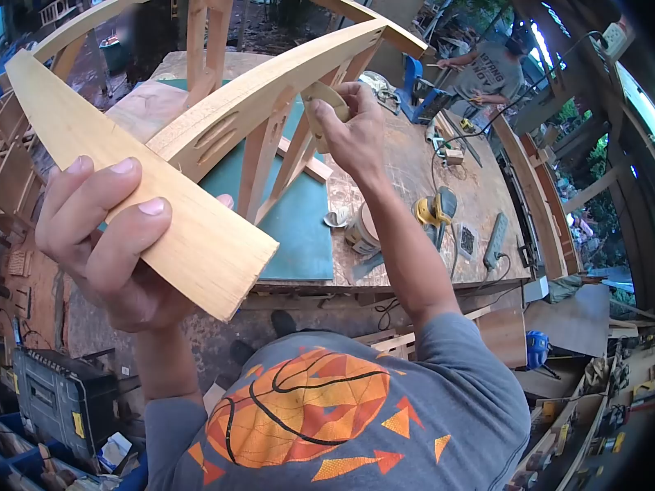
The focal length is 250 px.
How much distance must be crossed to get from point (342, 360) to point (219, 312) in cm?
25.7

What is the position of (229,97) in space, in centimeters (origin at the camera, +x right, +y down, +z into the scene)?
(-5.4, -8.4, 11.7)

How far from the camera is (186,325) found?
116.9 cm

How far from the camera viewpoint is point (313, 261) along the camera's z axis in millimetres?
573

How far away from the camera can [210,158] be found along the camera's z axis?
13.3 centimetres

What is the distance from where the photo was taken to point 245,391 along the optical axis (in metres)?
0.306

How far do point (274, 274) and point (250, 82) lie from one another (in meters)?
0.477

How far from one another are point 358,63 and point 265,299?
3.318ft

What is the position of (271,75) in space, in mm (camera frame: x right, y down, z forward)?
(-34, -111, 134)

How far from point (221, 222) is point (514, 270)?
1.285m

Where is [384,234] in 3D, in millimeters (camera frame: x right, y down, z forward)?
(78, -16, 342)

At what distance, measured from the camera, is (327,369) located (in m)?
0.297

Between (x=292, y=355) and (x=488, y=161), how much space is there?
4.586 feet

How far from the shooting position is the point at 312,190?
640mm

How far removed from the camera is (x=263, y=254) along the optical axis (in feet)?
0.327

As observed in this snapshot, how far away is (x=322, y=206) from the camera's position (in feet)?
2.083

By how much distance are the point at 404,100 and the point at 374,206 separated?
94.3 cm

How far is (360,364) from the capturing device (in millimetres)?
271
